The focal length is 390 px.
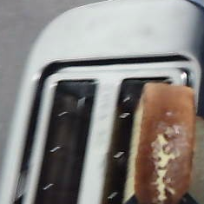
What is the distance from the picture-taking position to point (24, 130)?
285 millimetres

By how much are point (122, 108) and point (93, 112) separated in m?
0.020

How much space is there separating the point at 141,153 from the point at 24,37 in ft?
1.632

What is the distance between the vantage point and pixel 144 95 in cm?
12.4

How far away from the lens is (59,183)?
11.16 inches

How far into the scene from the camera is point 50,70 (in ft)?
0.941

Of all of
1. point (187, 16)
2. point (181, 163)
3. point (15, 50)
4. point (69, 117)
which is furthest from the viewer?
point (15, 50)

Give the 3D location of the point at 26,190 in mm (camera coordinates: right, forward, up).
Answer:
(-50, 274, -60)

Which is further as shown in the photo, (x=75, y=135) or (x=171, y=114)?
(x=75, y=135)

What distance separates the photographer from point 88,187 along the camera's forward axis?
243 mm

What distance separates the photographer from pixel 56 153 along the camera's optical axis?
11.12 inches

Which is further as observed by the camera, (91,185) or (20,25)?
(20,25)

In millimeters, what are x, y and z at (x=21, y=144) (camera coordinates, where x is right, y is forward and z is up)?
(-55, 284, -30)

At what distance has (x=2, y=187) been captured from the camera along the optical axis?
285 millimetres

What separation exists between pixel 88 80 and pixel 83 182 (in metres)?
0.067

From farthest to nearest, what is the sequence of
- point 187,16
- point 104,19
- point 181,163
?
point 104,19 > point 187,16 > point 181,163

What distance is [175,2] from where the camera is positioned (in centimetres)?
23.9

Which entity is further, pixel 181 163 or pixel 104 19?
pixel 104 19

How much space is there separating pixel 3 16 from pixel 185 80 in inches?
17.98

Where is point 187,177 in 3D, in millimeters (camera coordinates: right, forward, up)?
(25, 112, -22)

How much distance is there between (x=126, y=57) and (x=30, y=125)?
3.36 inches

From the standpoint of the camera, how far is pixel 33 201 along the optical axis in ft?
0.885
